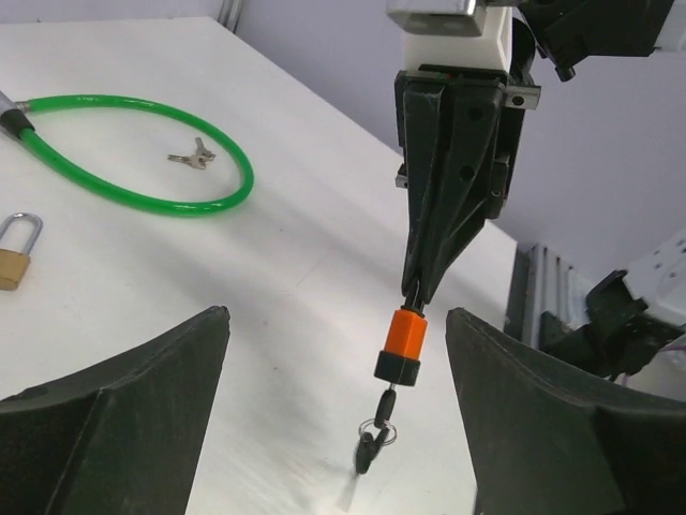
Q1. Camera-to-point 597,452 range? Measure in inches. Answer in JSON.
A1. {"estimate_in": 2.4}

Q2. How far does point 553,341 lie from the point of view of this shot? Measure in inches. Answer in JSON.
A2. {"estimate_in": 21.9}

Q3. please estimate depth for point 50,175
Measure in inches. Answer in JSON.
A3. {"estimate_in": 14.6}

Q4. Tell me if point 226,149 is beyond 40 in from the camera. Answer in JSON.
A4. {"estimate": false}

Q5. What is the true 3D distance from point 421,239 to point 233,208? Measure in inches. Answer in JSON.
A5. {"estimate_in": 10.6}

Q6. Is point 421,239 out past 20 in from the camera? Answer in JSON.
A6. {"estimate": false}

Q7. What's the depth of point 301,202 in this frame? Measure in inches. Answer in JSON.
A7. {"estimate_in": 20.5}

